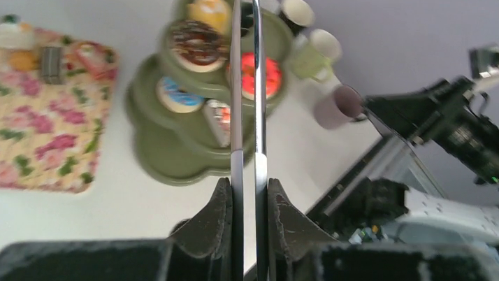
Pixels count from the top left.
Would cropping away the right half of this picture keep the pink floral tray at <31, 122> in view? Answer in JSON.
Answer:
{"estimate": "yes"}
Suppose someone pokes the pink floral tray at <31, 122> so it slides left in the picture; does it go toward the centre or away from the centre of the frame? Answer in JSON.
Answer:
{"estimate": "away from the centre"}
